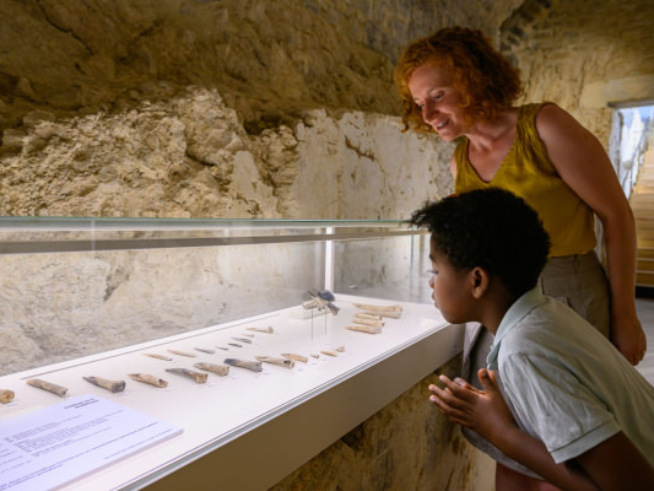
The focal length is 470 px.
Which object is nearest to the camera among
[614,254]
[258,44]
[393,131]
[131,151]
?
[614,254]

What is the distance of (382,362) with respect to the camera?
1.58 metres

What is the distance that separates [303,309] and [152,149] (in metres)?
1.08

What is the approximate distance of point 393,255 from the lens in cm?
234

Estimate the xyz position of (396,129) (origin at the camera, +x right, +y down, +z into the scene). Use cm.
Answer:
(61, -100, 403)

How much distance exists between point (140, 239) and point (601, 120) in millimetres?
8056

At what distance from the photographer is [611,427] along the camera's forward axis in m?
0.90

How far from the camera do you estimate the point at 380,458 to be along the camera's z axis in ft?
5.48

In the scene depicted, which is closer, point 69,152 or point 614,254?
point 614,254

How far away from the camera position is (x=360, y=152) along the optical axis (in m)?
3.61

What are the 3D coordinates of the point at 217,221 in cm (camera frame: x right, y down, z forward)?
(-31, -7, 133)

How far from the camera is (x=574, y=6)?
7.17 m

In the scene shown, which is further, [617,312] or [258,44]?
[258,44]

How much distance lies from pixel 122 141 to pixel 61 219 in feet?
4.23

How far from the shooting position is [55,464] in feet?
2.92

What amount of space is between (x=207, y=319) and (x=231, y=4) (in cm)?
206

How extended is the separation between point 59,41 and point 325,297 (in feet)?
5.54

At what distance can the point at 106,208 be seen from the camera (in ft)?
6.87

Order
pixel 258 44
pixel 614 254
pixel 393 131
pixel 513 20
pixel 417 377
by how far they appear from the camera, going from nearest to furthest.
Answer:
pixel 614 254
pixel 417 377
pixel 258 44
pixel 393 131
pixel 513 20

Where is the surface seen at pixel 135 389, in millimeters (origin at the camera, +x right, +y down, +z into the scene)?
(-521, 392, 1278)

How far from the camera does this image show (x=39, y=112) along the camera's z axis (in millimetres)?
1945

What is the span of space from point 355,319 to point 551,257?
90 cm

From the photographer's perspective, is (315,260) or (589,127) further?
(589,127)
